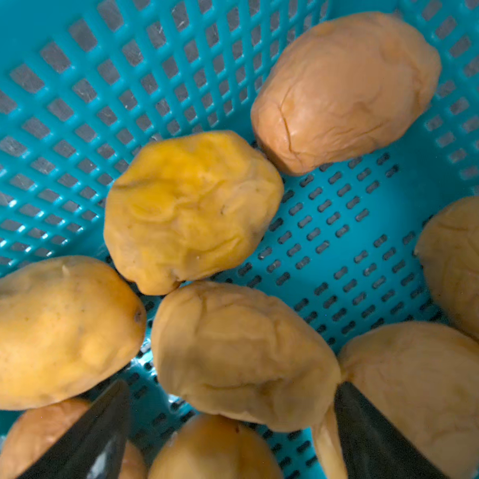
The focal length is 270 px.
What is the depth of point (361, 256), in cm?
15.8
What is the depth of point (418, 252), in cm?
14.2
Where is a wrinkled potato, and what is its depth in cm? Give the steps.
Location: (44, 331)
Edges: (8, 274), (68, 397)
Size in the image = √((68 - 8)² + (397 - 274)²) = 137 px
Physical size ≈ 5.8 cm
Depth = focal length · physical size / size in the image = 270 · 5.8 / 137 = 11.4 cm
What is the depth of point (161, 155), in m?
0.112
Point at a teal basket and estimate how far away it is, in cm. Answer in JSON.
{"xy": [20, 97], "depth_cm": 8.4}
